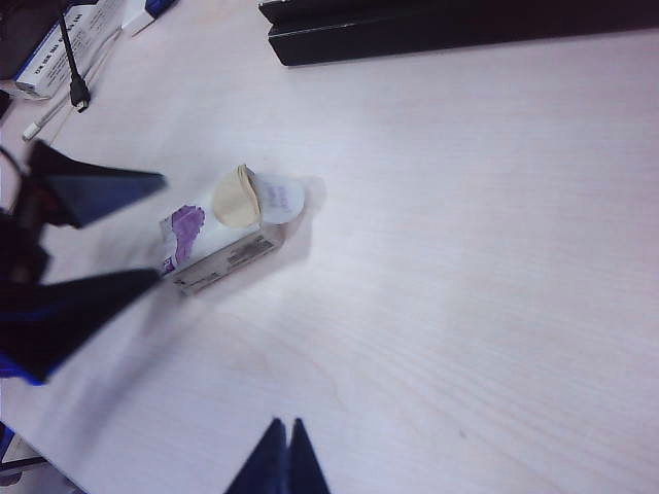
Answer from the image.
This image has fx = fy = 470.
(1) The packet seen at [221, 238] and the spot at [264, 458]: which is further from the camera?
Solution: the packet seen at [221, 238]
